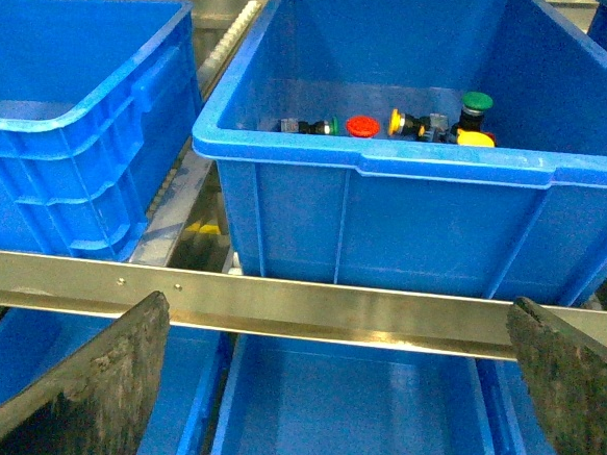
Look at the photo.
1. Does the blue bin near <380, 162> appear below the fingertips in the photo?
No.
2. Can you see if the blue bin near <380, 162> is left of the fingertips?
No.
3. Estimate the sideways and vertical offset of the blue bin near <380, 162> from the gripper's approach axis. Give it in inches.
Right by 1.8 inches, down by 1.4 inches.
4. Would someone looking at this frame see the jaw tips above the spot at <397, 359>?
Yes.
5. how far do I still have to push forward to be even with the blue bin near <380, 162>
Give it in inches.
Approximately 6.8 inches.
